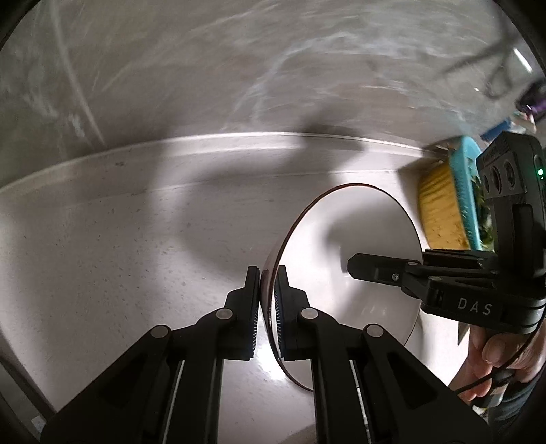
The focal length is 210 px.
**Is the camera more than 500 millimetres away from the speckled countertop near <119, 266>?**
No

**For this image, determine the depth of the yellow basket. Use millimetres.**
320 millimetres

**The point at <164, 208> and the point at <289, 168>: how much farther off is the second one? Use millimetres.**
46 millimetres

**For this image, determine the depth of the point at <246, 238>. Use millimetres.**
249 millimetres

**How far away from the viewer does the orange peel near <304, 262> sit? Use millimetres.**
This image doesn't seem to have an orange peel in it.

